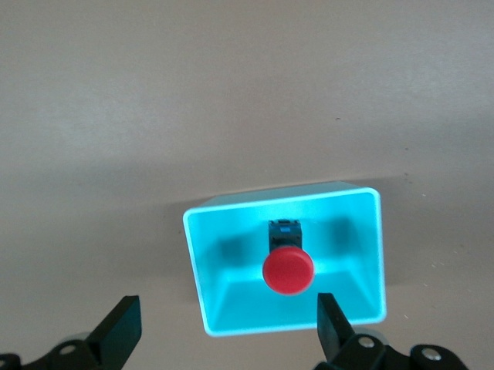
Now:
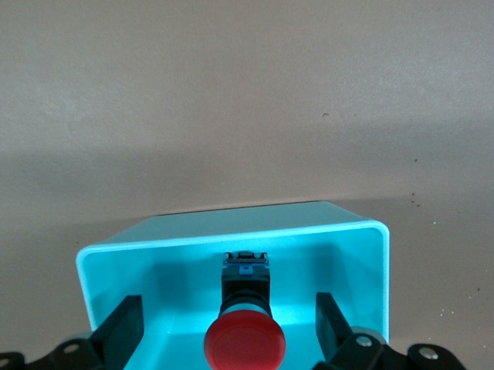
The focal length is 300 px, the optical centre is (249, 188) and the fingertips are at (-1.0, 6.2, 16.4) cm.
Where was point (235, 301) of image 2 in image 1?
[280, 245]
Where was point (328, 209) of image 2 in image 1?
[340, 184]
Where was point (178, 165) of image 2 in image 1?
[234, 159]
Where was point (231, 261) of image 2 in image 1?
[273, 225]
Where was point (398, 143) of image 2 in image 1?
[393, 137]
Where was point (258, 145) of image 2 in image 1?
[290, 142]
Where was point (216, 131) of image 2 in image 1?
[260, 134]
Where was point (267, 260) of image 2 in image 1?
[299, 224]
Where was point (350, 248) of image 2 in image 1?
[357, 213]
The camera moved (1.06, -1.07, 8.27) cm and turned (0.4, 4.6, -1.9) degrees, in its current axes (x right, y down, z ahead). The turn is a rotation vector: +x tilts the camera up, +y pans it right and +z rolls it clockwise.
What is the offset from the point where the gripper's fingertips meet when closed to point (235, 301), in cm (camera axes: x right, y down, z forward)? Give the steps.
In image 1: (280, 245)
Lens distortion: small
With the camera's turn undone = (280, 245) rotated by (-0.4, -4.6, 1.9) degrees = (254, 247)
Parallax in y = 247 - 301 = -54 px
Pixels from centre = 247 - 188 = 59 px
Depth = (focal length * move down - pixels from centre * move ahead) / parallax = (300 * (-1.07) - 59 * 8.27) / (-54) = (-321 - 487.93) / (-54) = -808.93 / (-54) = 15.0 cm
Right of the camera = (x - centre x) * depth / focal length = (235 - 249) * 15.0 / 300 = -0.7 cm
Down from the camera = (y - centre y) * depth / focal length = (301 - 188) * 15.0 / 300 = 5.7 cm
From the fingertips = (right, down, depth) - fingertips = (-0.7, 5.7, 15.0) - (-1.0, 6.2, 16.4) = (0.3, -0.5, -1.4) cm
Would the fingertips close on that exact spot? yes
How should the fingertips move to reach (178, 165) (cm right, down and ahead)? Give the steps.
In image 1: (234, 159)
Lens distortion: small
With the camera's turn undone = (234, 159) rotated by (-0.4, -4.6, 1.9) degrees = (211, 160)
Parallax in x = 211 - 178 = 33 px
Pixels from centre = 211 - 249 = -38 px
Depth = (focal length * move right - pixels from centre * move ahead) / parallax = (300 * 1.06 - (-38) * 8.27) / 33 = (318 - (-314.26)) / 33 = 632.26 / 33 = 19.2 cm
Right of the camera = (x - centre x) * depth / focal length = (178 - 249) * 19.2 / 300 = -4.5 cm
Down from the camera = (y - centre y) * depth / focal length = (165 - 188) * 19.2 / 300 = -1.5 cm
From the fingertips = (right, down, depth) - fingertips = (-4.5, -1.5, 19.2) - (-1.0, 6.2, 16.4) = (-3.5, -7.7, 2.8) cm
Would the fingertips close on that exact spot? no
